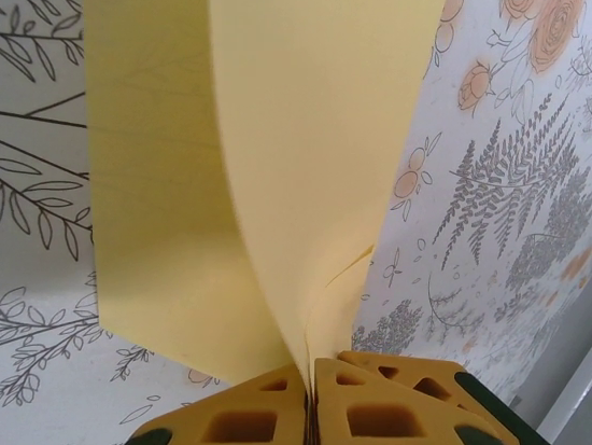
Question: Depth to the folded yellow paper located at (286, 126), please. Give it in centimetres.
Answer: It's about 10.3cm away.

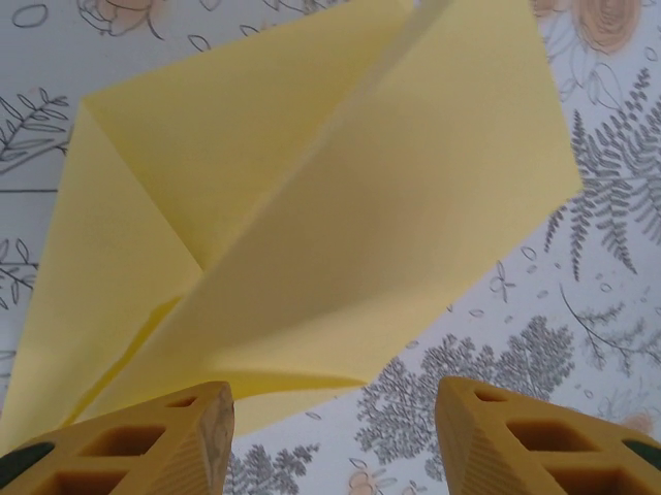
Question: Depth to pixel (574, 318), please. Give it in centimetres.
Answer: It's about 19.8cm away.

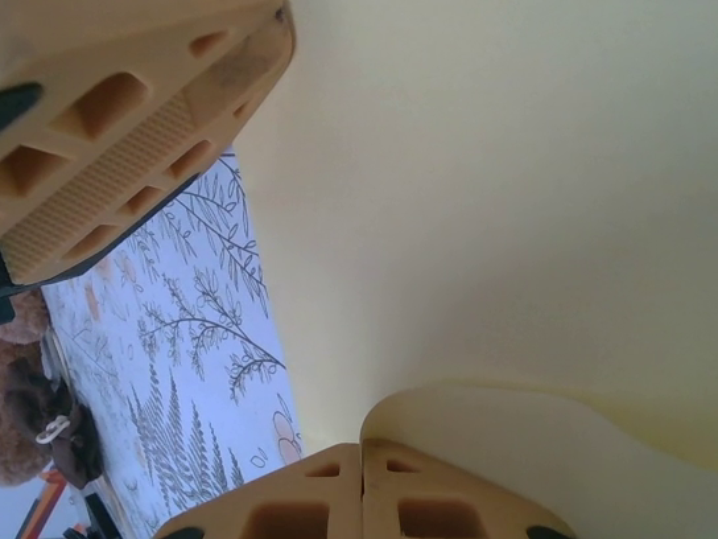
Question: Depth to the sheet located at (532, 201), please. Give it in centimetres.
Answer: It's about 5.9cm away.

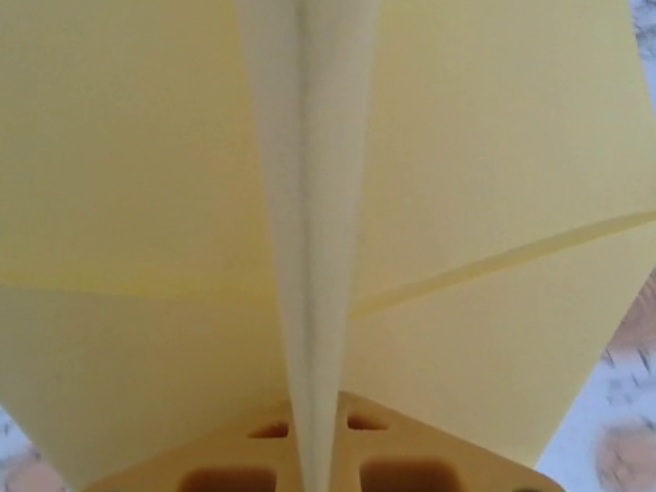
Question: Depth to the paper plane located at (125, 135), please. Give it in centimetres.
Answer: It's about 8.6cm away.

